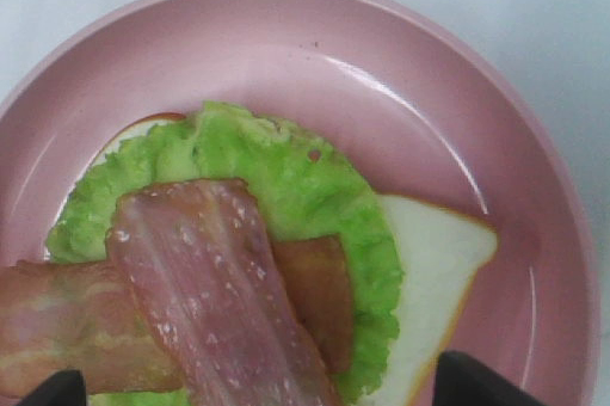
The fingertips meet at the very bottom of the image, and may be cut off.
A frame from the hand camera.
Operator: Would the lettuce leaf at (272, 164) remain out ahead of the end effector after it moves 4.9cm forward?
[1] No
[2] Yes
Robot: [2] Yes
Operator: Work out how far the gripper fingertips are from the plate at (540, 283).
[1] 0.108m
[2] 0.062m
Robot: [1] 0.108m
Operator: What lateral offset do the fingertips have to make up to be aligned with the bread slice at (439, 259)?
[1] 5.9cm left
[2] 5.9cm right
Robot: [2] 5.9cm right
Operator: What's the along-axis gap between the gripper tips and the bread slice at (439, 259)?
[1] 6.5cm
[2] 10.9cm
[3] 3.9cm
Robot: [1] 6.5cm
